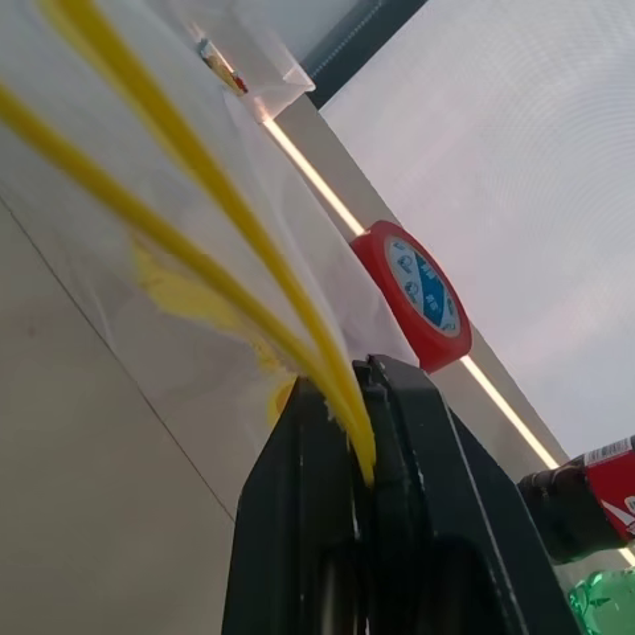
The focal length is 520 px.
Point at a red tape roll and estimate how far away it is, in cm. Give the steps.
Pixel: (412, 298)
Opposite edges: (375, 222), (456, 360)
Size in pixels = √((456 − 375)² + (360 − 222)²) = 160 px
Physical size ≈ 10.9 cm
Distance from the camera = focal length × physical size / size in pixels = 520 × 10.9 / 160 = 35.4 cm
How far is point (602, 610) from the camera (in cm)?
36.7
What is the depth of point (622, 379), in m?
0.67
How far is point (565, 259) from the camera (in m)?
0.67
